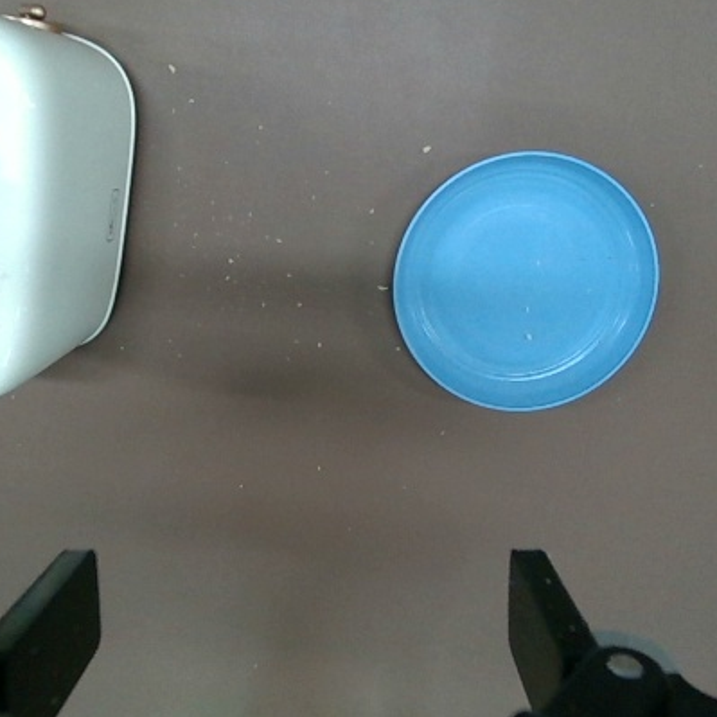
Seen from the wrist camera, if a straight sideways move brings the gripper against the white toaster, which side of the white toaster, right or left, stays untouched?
Left
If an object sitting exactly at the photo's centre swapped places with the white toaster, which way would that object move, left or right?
Left
